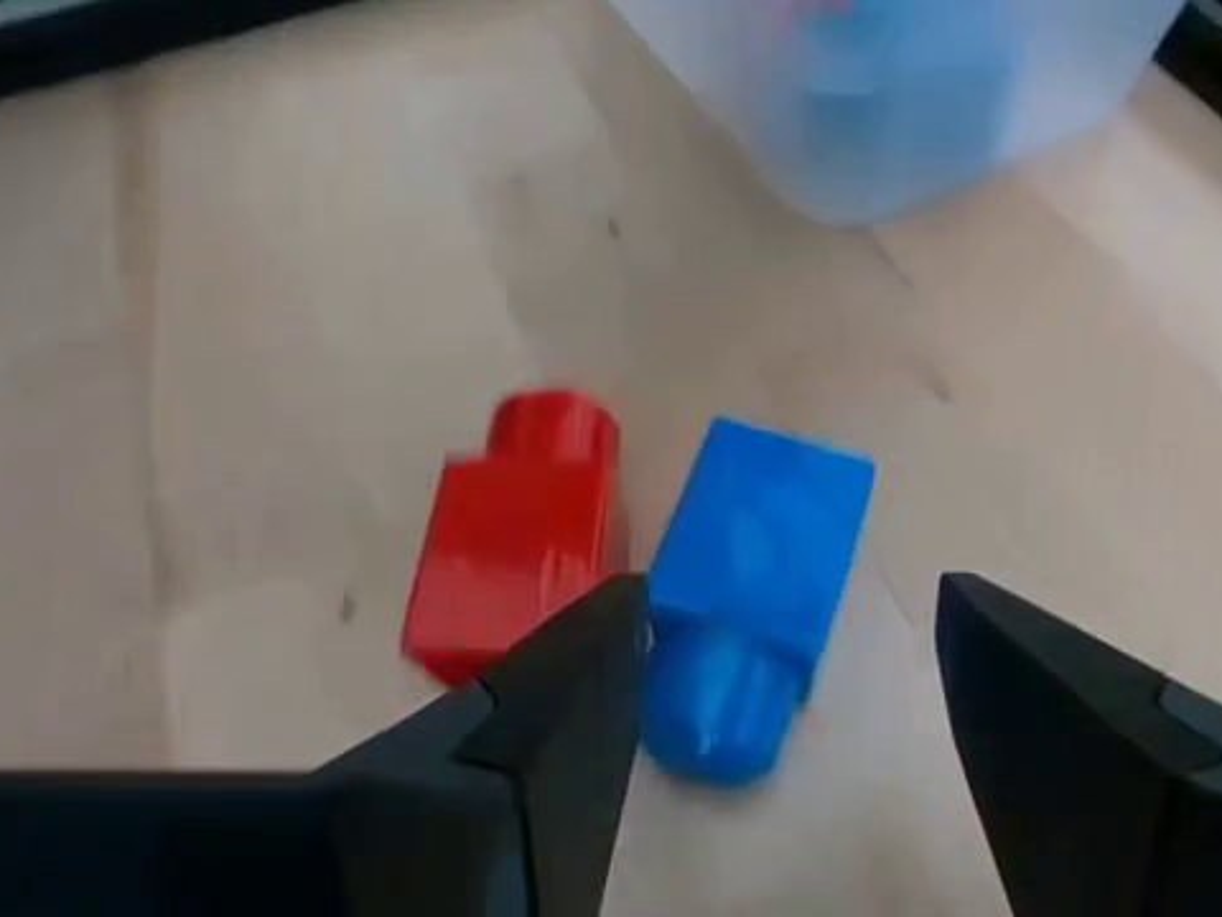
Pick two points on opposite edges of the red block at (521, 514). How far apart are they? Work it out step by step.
Real size: about 4.8 cm
Endpoints: (410, 595), (620, 443)
Apparent size = sqrt((620 - 410)^2 + (595 - 443)^2) = 259 px
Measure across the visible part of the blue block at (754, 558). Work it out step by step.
Real size: about 6.2 cm
Endpoints: (681, 778), (795, 437)
Apparent size = sqrt((795 - 681)^2 + (778 - 437)^2) = 360 px
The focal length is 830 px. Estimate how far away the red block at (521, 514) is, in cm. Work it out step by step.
Distance from the camera = focal length * real size / apparent size = 830 * 4.8 / 259 = 15.4 cm
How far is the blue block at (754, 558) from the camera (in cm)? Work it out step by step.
Distance from the camera = focal length * real size / apparent size = 830 * 6.2 / 360 = 14.3 cm
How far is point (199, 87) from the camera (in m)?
0.27
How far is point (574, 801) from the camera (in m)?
0.07
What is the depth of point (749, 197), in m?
0.23
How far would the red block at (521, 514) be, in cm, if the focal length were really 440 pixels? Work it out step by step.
Distance from the camera = focal length * real size / apparent size = 440 * 4.8 / 259 = 8.2 cm
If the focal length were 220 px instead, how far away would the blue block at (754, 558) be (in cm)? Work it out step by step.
Distance from the camera = focal length * real size / apparent size = 220 * 6.2 / 360 = 3.8 cm
